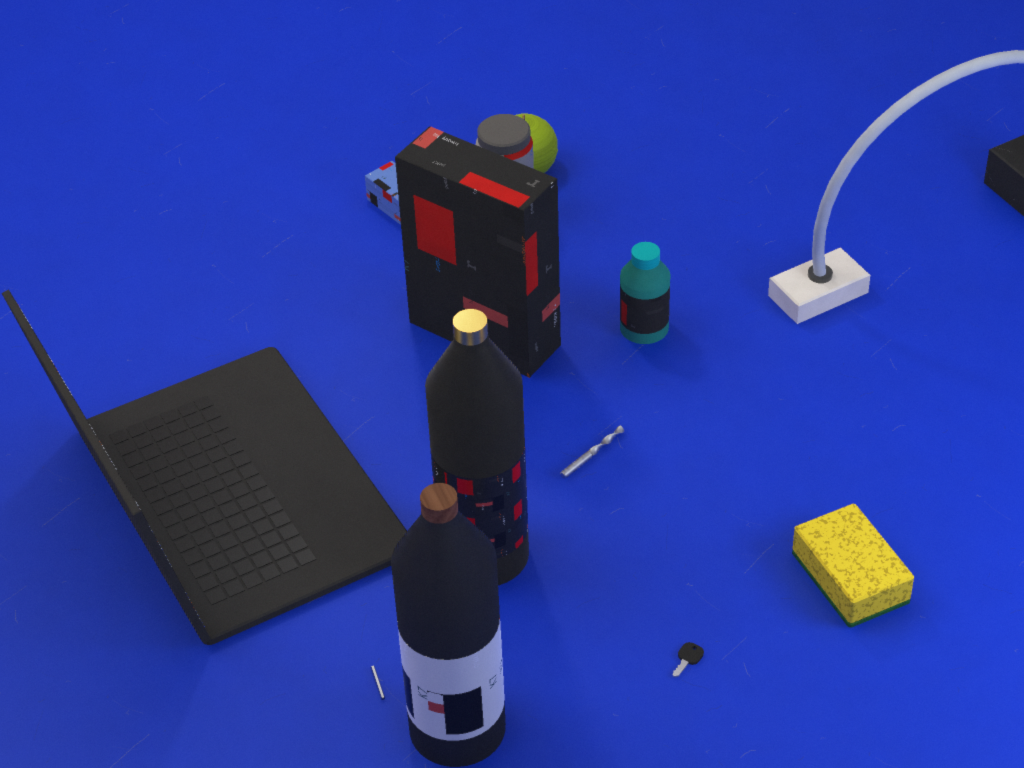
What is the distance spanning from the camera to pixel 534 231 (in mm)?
2105

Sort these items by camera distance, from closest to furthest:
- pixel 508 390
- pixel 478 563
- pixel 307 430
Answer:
pixel 478 563 → pixel 508 390 → pixel 307 430

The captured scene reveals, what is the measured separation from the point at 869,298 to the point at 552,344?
35.7 cm

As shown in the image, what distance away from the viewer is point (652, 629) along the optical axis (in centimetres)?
198.6

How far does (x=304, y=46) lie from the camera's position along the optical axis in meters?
2.67

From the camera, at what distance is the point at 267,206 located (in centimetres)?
244.7

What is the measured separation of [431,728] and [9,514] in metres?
0.54

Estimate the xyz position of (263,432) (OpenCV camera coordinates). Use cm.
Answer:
(-25.6, 5.0, 216.9)

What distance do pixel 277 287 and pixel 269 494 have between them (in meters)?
0.33

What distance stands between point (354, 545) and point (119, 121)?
775mm

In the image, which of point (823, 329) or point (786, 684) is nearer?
point (786, 684)

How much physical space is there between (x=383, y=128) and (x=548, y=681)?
857mm

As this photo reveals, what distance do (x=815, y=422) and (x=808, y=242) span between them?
0.28 meters

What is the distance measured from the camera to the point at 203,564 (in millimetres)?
2043

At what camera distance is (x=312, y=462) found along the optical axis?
213.7 cm

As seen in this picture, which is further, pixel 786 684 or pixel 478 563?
pixel 786 684

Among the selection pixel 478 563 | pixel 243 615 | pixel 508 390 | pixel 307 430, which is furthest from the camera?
pixel 307 430

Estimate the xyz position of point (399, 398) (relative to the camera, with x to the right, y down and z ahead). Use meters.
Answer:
(-0.118, 0.015, 2.215)

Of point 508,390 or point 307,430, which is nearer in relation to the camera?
point 508,390

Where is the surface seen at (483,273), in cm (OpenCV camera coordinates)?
(-2.9, -11.4, 216.7)

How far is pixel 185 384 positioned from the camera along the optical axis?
222.3 cm

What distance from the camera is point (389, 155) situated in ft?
8.22

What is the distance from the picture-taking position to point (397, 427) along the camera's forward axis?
7.169 feet
